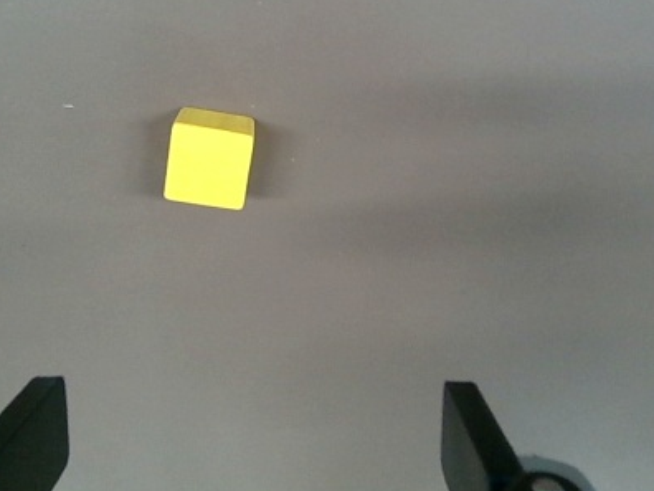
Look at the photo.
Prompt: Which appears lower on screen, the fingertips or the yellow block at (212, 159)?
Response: The fingertips are lower in the picture.

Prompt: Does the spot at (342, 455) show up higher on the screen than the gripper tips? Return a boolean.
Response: False.

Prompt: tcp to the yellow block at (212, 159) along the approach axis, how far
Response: Estimated 9.0 in.

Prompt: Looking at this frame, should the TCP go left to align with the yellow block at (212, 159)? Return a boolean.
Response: true

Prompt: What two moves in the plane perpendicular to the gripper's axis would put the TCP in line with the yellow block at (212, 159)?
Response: The gripper should go 1.6 in to the left and 1.4 in up.

